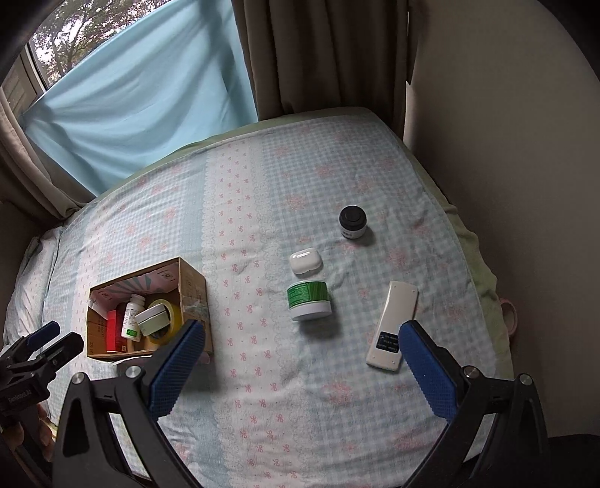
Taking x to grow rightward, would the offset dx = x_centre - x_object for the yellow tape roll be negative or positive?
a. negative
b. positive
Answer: b. positive
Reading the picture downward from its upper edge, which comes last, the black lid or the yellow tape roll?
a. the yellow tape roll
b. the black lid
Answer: a. the yellow tape roll
